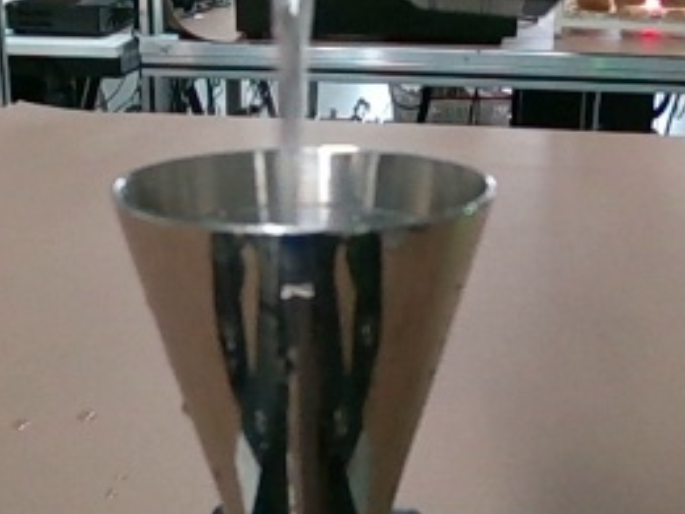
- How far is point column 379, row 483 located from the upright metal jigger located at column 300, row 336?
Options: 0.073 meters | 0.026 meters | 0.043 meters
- 0.026 meters
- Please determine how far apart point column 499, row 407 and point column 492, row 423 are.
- 0.017 meters
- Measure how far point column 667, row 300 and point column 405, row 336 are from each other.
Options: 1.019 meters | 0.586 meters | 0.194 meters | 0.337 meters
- 0.586 meters
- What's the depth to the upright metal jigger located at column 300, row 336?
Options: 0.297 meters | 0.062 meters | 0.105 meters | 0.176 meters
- 0.105 meters
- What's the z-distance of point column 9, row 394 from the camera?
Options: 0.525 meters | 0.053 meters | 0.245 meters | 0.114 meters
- 0.525 meters
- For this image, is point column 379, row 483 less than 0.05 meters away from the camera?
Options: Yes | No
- No
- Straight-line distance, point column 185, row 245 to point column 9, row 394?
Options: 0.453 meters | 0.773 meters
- 0.453 meters
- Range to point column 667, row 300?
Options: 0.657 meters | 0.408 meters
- 0.657 meters
